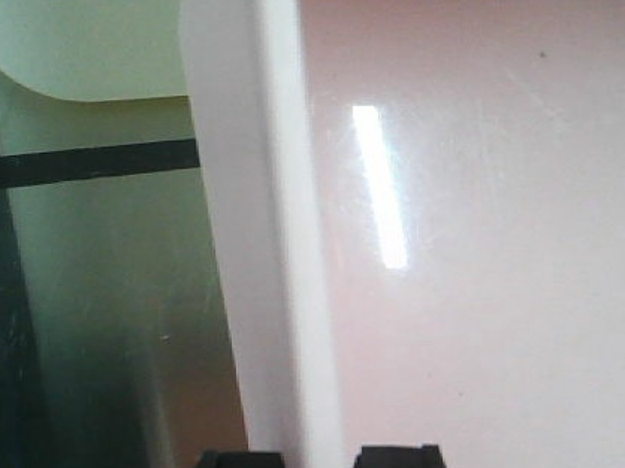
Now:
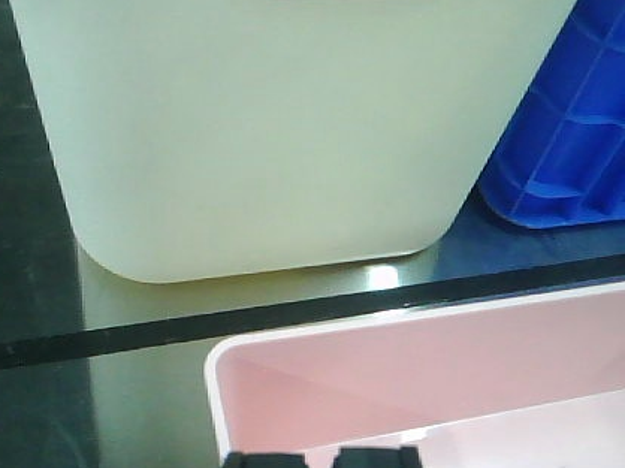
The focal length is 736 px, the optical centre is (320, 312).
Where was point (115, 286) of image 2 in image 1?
[27, 103]
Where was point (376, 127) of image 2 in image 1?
out of view
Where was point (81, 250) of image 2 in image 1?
out of view
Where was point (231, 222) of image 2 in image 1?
[169, 21]
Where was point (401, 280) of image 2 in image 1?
hidden
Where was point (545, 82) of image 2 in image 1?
out of view
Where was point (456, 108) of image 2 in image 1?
out of view
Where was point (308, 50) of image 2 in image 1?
out of view
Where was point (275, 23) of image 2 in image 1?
out of view
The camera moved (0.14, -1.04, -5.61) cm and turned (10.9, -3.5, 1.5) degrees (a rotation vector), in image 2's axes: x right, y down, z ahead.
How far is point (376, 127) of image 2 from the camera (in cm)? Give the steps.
In image 1: out of view, so can't triangulate
Depth ≈ 33.2 cm
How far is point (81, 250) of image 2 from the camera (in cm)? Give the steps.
In image 1: out of view, so can't triangulate
Depth ≈ 41.5 cm
